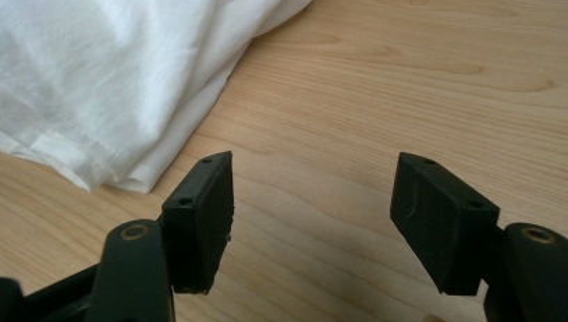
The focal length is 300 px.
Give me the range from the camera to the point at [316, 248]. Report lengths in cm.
Depth: 12.3 centimeters.

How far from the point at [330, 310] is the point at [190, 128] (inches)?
approx 4.3 inches

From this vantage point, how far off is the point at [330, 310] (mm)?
Estimated at 111 millimeters.

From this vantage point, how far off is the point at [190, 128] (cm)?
I'd say 16.0 centimeters.

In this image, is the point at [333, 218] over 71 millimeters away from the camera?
Yes.

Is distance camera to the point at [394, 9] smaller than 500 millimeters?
Yes.

